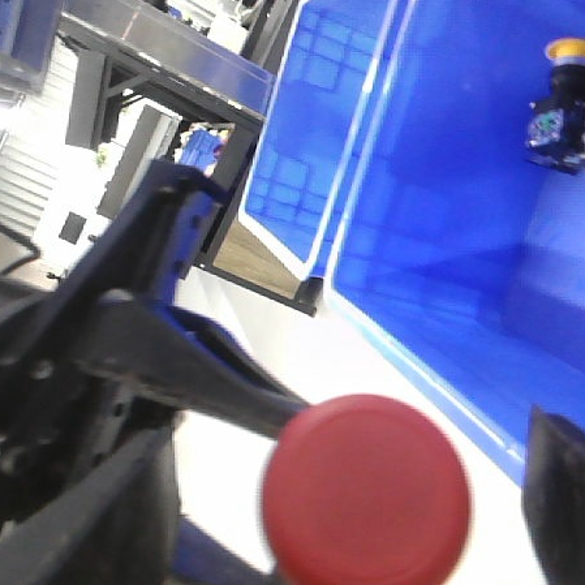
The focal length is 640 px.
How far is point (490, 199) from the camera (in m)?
0.530
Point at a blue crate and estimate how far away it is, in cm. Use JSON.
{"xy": [519, 285], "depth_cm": 54.1}
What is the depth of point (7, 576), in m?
0.071
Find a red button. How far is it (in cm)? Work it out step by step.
Pixel: (365, 487)
Edges: (263, 497), (469, 514)
Size in pixels = √((469 - 263)² + (514 - 497)²) = 207 px
Actual size ≈ 3.6 cm
Depth = focal length · actual size / size in pixels = 640 · 3.6 / 207 = 11.1 cm
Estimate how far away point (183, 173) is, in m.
0.196
